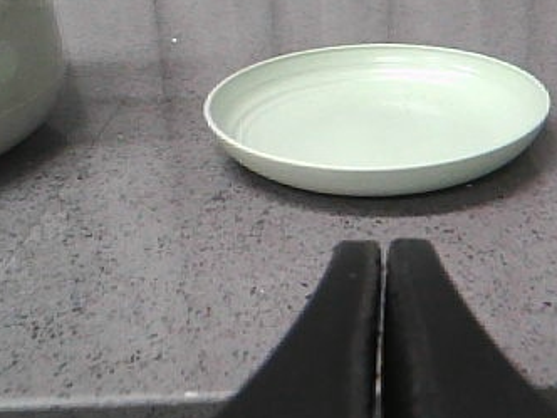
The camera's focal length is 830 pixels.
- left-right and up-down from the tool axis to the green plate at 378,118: 1 cm to the left / 12 cm down
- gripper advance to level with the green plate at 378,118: 36 cm
